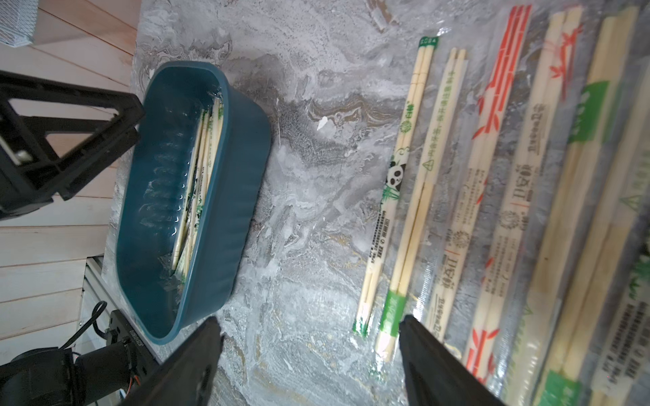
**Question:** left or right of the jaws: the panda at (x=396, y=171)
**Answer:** Right.

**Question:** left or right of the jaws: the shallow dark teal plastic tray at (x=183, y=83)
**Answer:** Left.

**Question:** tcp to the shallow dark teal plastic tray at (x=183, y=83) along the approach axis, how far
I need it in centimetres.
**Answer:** About 21.8 cm.

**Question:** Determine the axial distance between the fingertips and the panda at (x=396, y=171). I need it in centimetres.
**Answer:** About 8.9 cm.

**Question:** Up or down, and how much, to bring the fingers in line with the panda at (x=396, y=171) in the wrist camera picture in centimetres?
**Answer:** Up by 3.4 cm.

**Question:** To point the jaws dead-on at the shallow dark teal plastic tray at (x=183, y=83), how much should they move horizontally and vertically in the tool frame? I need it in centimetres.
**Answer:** Left by 14.6 cm and up by 8.3 cm.

